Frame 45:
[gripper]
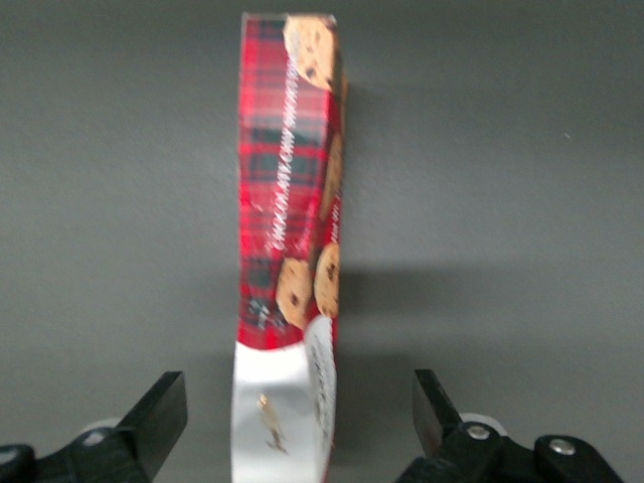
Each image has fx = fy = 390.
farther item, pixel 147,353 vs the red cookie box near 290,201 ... Pixel 147,353.
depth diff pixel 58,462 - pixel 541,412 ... -154 mm.
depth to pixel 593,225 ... 248 mm.
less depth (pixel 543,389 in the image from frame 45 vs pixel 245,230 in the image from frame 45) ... Pixel 245,230 in the image from frame 45.
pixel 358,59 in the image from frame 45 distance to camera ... 249 mm.
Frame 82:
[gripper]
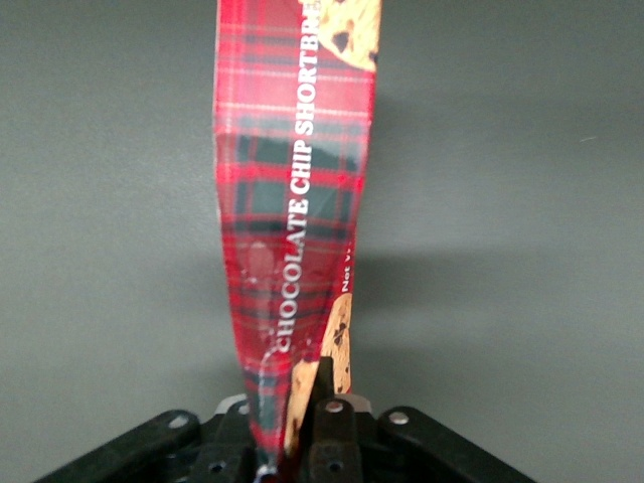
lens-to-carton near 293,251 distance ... 82 mm.
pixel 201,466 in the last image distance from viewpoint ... 85 mm.
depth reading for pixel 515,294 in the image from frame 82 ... 198 mm.
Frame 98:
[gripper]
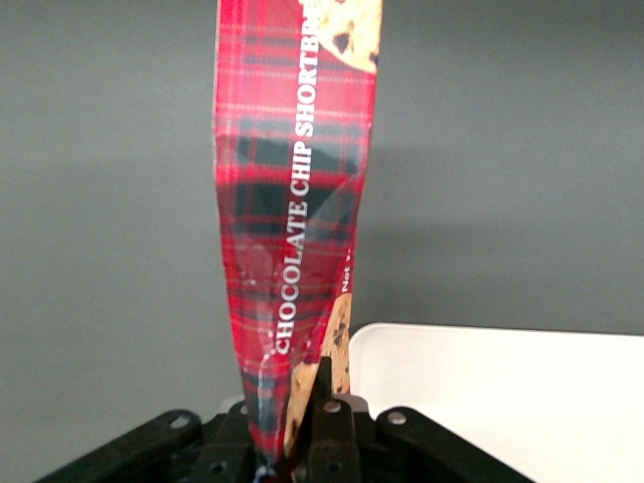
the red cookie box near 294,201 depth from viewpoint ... 83 mm.
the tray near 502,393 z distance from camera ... 434 mm.
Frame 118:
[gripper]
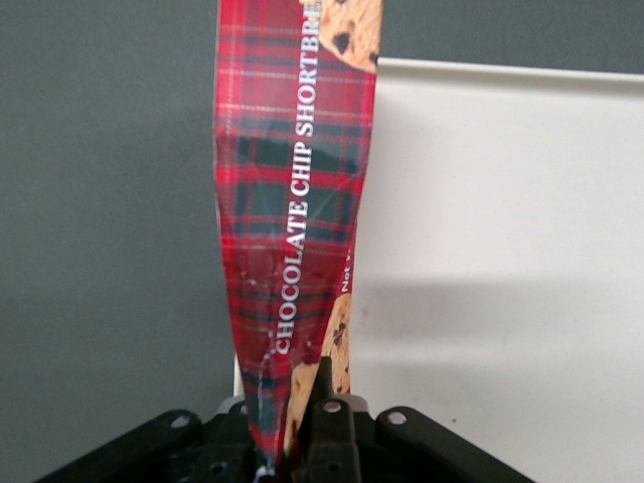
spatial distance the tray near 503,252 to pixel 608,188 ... 62 mm.
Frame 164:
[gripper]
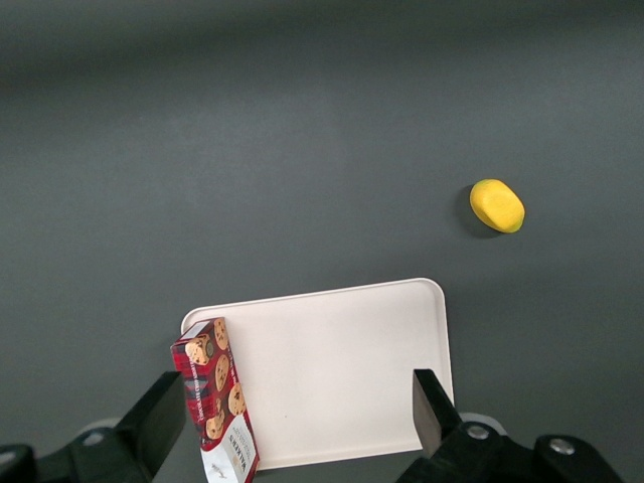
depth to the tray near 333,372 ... 575 mm.
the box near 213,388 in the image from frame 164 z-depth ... 510 mm.
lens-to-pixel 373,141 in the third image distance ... 373 mm.
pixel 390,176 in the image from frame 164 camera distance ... 531 mm.
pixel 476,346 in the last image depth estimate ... 568 mm.
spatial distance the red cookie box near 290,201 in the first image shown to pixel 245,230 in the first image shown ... 23 mm.
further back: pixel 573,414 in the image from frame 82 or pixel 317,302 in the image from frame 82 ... Pixel 573,414 in the image from frame 82.
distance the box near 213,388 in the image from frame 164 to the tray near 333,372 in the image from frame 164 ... 171 mm.
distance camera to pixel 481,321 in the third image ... 414 mm.
